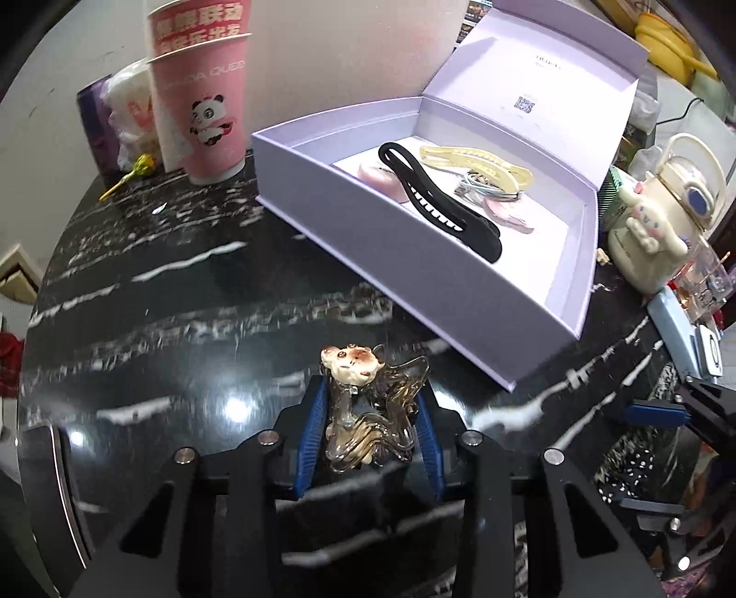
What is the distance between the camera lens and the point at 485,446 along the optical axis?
0.237ft

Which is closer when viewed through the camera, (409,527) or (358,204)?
(409,527)

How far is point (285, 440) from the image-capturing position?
0.258 feet

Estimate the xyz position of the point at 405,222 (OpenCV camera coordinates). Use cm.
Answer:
(1.7, -4.0, 12.2)

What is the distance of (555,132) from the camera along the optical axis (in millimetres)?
200

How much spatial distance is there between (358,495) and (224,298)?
0.127 m

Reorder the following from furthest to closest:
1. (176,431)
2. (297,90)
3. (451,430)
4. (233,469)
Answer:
(297,90) > (176,431) > (451,430) > (233,469)

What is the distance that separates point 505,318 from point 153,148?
36.7 cm

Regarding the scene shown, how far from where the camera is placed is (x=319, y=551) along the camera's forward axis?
88mm

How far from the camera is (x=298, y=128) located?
0.178 meters

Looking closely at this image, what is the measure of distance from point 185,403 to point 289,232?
0.128 meters

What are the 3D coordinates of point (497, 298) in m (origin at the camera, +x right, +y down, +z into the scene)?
(0.056, -0.006, 0.112)

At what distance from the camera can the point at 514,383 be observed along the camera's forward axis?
13.9cm

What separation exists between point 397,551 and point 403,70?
40.0cm

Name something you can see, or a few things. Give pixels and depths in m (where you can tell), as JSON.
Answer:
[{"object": "yellow clip", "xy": [479, 166], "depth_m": 0.220}, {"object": "black hair clip", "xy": [442, 207], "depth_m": 0.170}, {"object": "cream bunny bottle", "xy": [649, 239]}, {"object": "cream bear charm", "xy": [368, 405], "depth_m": 0.103}, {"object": "open lilac box", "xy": [414, 258], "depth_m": 0.132}]

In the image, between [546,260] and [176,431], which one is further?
[546,260]

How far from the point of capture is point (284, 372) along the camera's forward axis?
5.21 inches

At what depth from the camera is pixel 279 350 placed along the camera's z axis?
13.8cm
